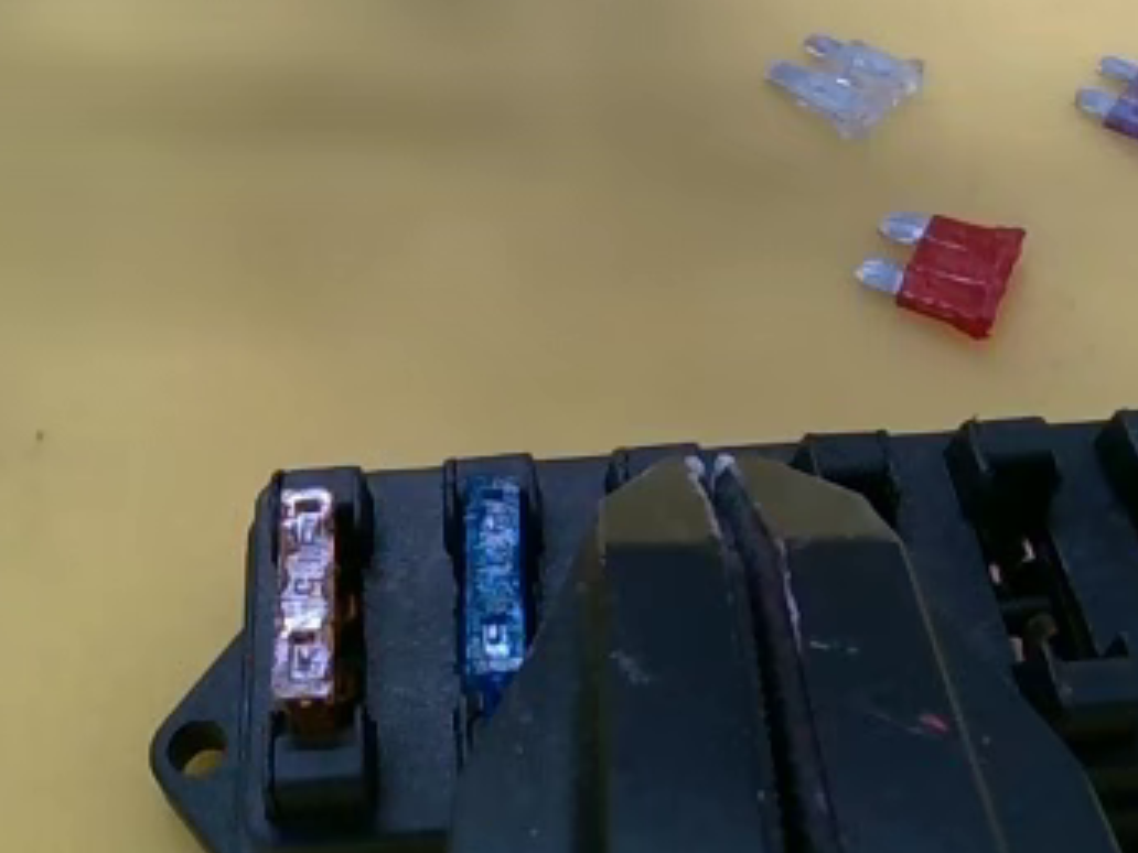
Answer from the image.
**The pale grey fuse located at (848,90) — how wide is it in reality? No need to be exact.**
~0.02 meters.

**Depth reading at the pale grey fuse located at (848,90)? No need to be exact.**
~0.18 meters.

